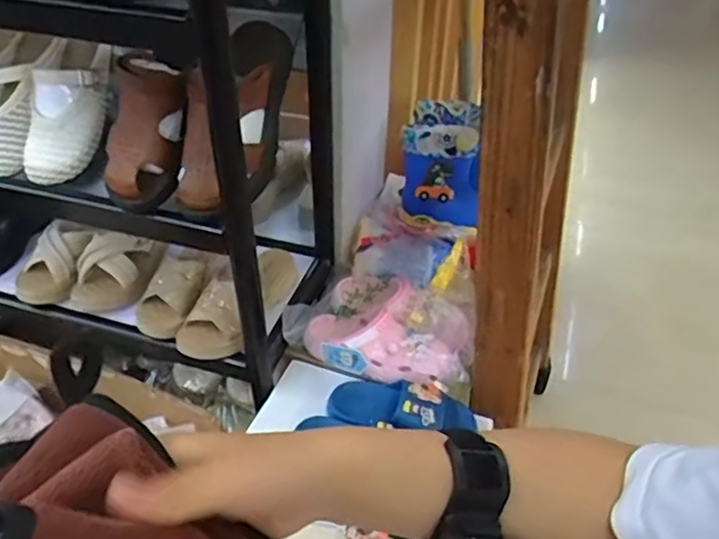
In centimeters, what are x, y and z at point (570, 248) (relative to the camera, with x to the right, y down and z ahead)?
(86.4, -8.7, 254.9)

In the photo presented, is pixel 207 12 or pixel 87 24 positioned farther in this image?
pixel 87 24

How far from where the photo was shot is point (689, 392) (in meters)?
1.86

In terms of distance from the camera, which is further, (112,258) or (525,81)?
(112,258)

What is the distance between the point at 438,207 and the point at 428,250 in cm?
13.5

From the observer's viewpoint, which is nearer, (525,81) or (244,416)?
(525,81)

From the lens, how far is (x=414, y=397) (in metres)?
0.87

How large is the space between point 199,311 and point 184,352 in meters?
0.07

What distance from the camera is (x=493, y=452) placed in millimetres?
359

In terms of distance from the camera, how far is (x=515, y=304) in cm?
84.3

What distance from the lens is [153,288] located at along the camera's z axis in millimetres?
988

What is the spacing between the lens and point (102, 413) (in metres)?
0.28

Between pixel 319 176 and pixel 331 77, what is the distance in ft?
0.59

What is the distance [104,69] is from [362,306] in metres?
0.52

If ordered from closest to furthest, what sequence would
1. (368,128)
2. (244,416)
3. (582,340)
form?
(244,416)
(368,128)
(582,340)

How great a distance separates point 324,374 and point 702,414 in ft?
4.39

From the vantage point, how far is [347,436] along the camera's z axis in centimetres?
33.4

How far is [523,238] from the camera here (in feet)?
2.60

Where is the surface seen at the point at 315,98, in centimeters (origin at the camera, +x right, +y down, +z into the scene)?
(-6.8, -26.9, 98.2)

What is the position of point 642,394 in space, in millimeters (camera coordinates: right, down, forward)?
(906, 400, 1988)

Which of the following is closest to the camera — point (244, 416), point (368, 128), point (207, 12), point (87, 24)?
point (207, 12)

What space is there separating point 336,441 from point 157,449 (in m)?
0.09

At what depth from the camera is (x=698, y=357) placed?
6.053ft
